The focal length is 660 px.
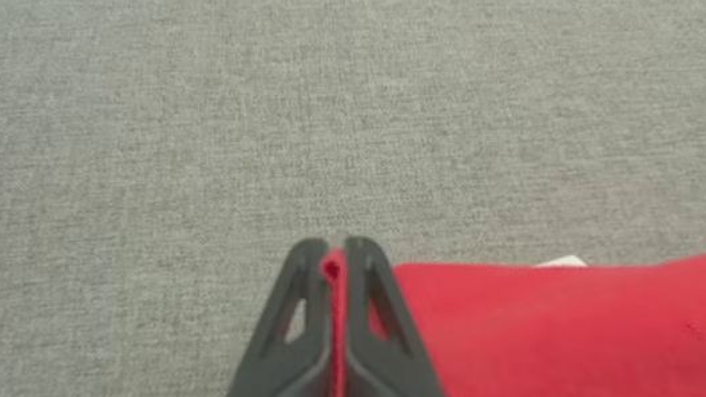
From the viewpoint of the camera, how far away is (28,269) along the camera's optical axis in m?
0.150

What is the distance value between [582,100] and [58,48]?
16.1cm

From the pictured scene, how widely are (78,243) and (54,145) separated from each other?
0.120 ft

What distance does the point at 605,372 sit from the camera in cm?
12.8

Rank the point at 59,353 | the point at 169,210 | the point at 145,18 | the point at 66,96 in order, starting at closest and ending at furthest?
the point at 59,353, the point at 169,210, the point at 66,96, the point at 145,18

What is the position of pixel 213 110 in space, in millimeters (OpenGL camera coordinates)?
(-40, 25, -185)

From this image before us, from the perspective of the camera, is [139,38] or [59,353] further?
[139,38]

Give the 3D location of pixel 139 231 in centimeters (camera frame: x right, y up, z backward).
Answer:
(-5.2, -0.8, -15.8)

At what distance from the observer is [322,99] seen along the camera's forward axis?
0.190 metres

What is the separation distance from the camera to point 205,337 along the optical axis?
140 mm

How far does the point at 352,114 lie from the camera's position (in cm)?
18.6

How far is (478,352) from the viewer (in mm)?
126

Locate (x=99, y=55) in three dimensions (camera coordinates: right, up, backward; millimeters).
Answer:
(-79, 45, -201)

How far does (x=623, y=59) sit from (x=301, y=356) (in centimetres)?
16.6

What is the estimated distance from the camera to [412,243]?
0.157 meters

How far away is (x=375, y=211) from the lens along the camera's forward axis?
163 mm

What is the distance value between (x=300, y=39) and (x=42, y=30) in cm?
8.5

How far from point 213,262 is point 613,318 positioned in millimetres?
87

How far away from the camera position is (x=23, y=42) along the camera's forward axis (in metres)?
0.206

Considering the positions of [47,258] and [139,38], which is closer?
[47,258]

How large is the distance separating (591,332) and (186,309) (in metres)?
0.085

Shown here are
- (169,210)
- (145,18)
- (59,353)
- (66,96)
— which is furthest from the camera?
(145,18)
